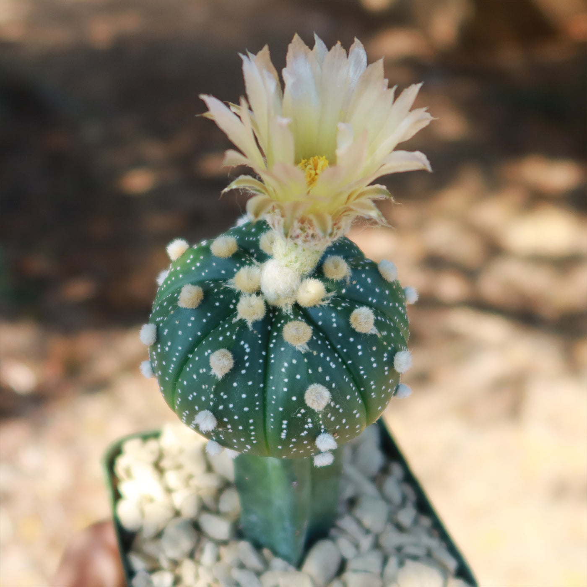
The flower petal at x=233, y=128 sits 167 mm from the camera.
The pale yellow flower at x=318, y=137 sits 178 mm from the camera.
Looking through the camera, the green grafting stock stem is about 214 mm away.
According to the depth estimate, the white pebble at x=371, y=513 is 241 mm from the camera.
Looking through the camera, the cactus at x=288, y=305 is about 181 mm away.
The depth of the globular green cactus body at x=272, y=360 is 178 mm.
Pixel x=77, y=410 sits 315 mm from the camera.
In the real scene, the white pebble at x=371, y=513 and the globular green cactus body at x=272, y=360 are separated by 81 mm, point to point.
